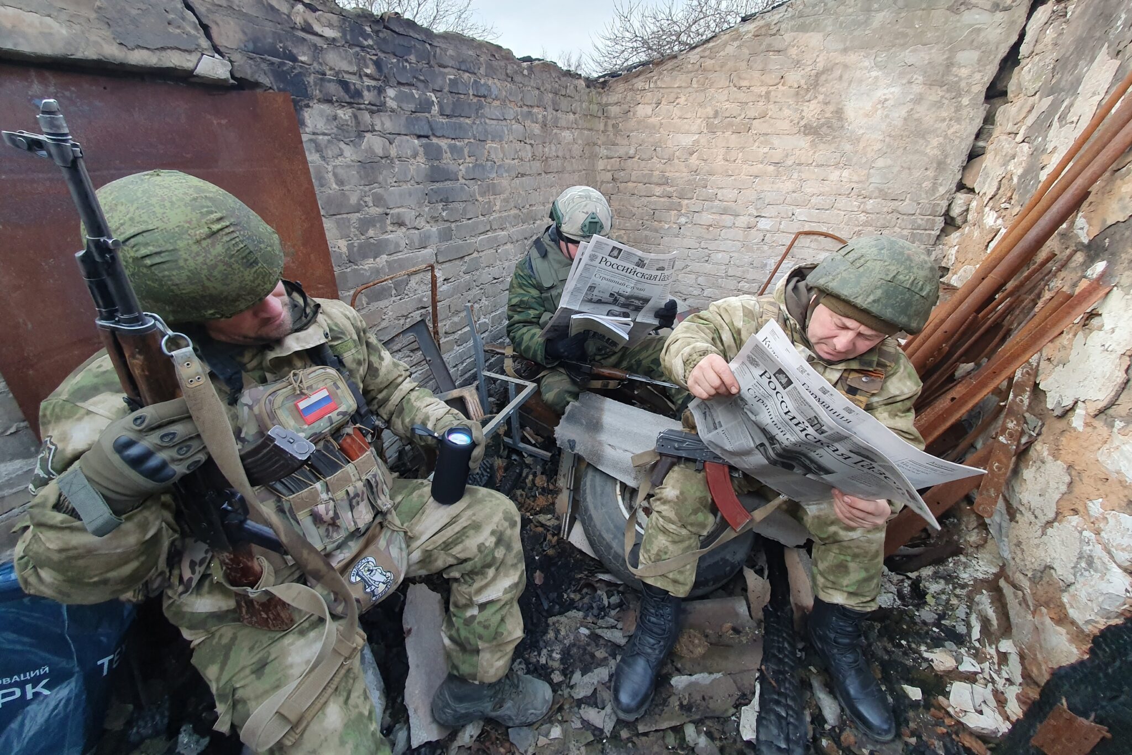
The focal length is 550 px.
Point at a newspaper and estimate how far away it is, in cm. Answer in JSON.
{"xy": [812, 433], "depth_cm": 95.1}
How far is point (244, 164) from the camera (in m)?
1.30
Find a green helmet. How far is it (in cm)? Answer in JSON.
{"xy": [190, 246], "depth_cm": 83.8}
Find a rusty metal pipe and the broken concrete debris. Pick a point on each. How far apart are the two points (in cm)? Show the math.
Rusty metal pipe: pixel (1006, 360), depth ~ 131.2 cm
Broken concrete debris: pixel (423, 662), depth ~ 130.9 cm
Gap in the image plane ~ 156.4 cm
Depth gap = 131.2 - 130.9 = 0.3 cm
Total distance = sqrt(gap in the image plane**2 + depth gap**2) = sqrt(156.4**2 + 0.3**2) = 156.4 cm
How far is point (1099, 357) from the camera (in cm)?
113.7
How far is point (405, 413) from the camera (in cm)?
126.6
